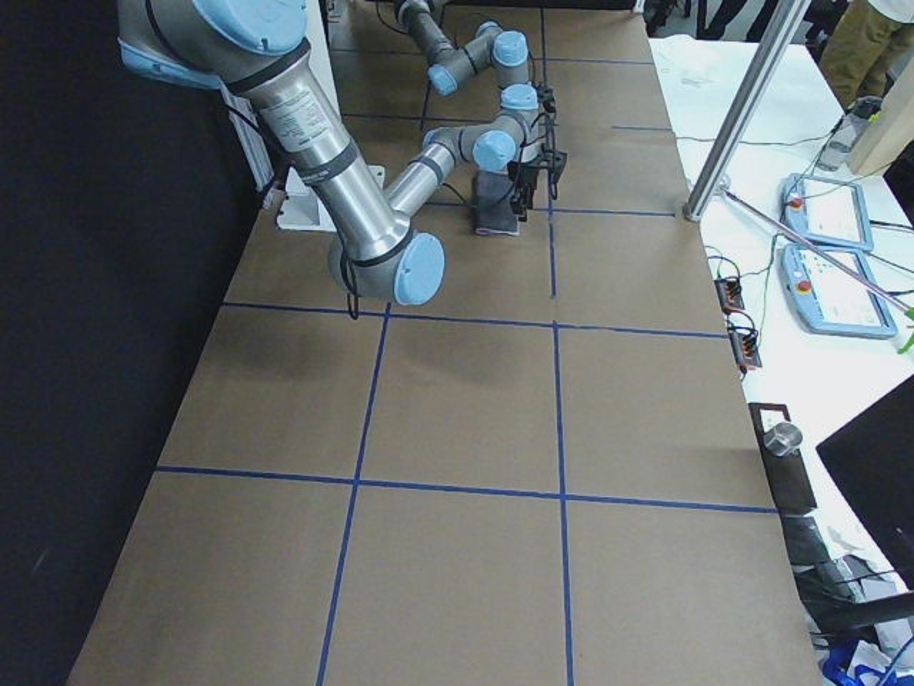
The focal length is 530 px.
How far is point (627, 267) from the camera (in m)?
1.35
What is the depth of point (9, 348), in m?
0.77
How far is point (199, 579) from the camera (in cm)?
92.7
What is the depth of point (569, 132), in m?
1.69
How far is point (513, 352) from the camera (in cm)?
119.6
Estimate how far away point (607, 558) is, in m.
0.95
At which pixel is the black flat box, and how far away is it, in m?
(787, 478), 1.066 m
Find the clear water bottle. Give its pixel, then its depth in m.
(836, 156), 1.628 m
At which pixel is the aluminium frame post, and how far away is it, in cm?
(751, 93), 113.0 cm
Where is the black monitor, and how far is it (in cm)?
(871, 456), 87.9 cm
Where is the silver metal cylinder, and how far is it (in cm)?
(783, 439), 109.3 cm
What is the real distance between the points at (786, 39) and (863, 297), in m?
0.73
